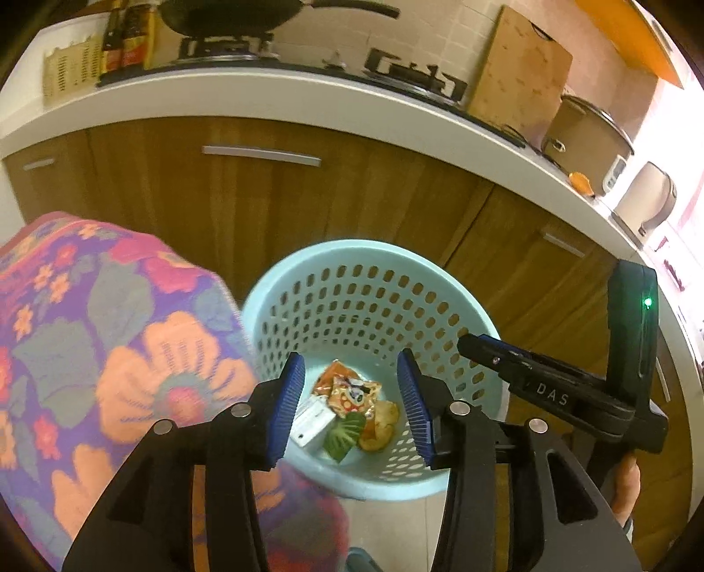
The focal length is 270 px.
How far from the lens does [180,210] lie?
32.6 centimetres

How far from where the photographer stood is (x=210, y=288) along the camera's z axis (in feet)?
0.554

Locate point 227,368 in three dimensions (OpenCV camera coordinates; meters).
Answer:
(-0.068, 0.042, 0.132)

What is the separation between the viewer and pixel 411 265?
0.323 meters

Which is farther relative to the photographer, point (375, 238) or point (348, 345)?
point (348, 345)

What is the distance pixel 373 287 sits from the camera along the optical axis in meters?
0.353

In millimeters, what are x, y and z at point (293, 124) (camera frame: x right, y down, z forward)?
(-64, -181, 250)

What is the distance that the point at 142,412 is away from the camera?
0.096m

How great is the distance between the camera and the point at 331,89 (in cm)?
21.3

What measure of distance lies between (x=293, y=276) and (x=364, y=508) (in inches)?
13.74

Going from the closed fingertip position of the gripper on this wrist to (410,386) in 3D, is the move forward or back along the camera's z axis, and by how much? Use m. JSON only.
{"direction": "back", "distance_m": 0.036}

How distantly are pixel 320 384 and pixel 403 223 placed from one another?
0.948ft

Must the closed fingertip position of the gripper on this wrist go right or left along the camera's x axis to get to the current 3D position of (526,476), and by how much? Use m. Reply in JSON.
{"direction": "right", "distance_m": 0.048}

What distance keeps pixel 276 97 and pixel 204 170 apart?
0.137 metres

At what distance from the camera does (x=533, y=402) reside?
11.5cm

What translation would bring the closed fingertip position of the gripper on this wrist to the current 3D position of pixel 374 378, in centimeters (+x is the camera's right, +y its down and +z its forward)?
(4.0, 11.9, 32.8)

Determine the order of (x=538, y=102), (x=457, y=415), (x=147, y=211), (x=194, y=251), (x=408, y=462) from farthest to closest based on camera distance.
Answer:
(x=538, y=102) → (x=194, y=251) → (x=147, y=211) → (x=408, y=462) → (x=457, y=415)

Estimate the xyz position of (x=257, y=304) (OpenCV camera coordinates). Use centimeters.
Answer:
(-8.2, 1.1, 22.4)

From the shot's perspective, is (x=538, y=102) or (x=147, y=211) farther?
(x=538, y=102)

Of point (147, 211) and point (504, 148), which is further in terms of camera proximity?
point (147, 211)

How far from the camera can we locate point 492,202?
1.073 feet

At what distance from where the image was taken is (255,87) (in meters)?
0.204

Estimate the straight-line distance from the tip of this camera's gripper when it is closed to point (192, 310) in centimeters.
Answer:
10.1

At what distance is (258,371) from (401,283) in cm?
23.1

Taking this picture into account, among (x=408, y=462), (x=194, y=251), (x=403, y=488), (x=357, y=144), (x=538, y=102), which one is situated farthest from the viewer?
(x=538, y=102)

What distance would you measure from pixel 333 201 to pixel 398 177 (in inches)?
3.48

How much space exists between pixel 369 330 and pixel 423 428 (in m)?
0.336
